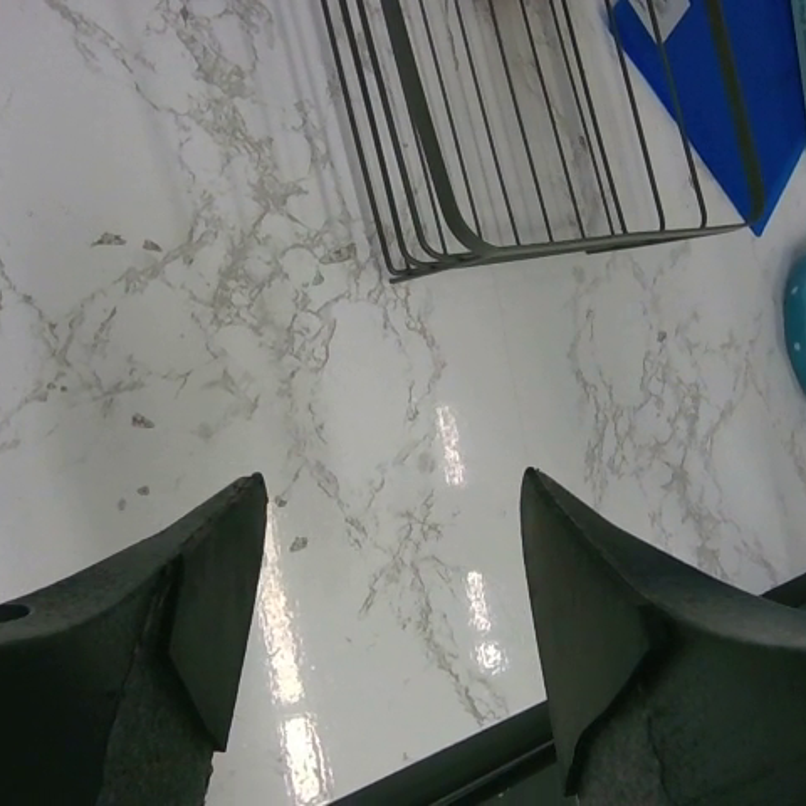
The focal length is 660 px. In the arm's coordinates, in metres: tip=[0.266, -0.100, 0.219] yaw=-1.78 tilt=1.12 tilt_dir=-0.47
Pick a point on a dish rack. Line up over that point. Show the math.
Dish rack: at (506, 143)
Spot straight below the gripper: (197, 506)
Error right in the image ≈ 0.198 m
Error up in the image ≈ 0.256 m
Image right, in the arm's axes = (cos(yaw), sin(yaw)) = (cos(-1.78), sin(-1.78)) = (-0.208, -0.978)
Image up, in the arm's axes = (-sin(yaw), cos(yaw)) = (0.978, -0.208)
Move = error right × image right + error up × image up = 0.198 × (-0.208, -0.978) + 0.256 × (0.978, -0.208) = (0.209, -0.247) m
Target = tip + move = (0.266, -0.100) + (0.209, -0.247) = (0.475, -0.347) m
Distance to move = √(0.209² + (-0.247)²) = 0.324 m
Already lined up (within 0.02 m)? 0.324 ≥ 0.02, so no
